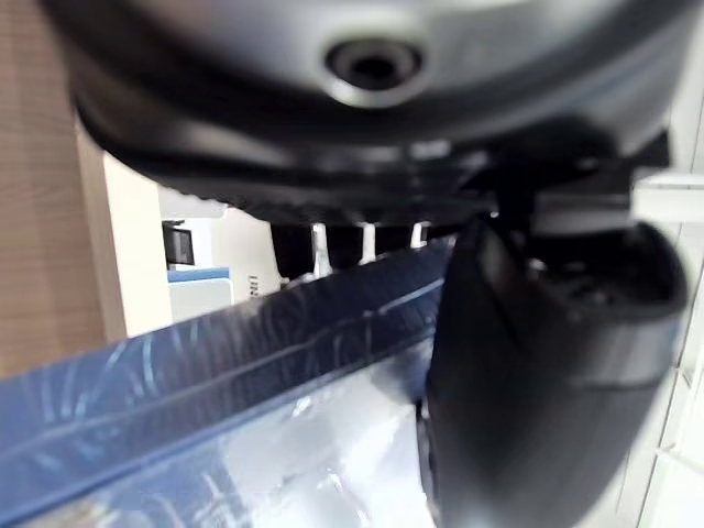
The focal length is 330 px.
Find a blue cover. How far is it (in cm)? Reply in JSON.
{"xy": [121, 428], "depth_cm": 7.0}
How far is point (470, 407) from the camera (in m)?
0.062
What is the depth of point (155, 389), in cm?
7.4
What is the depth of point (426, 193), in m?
0.064
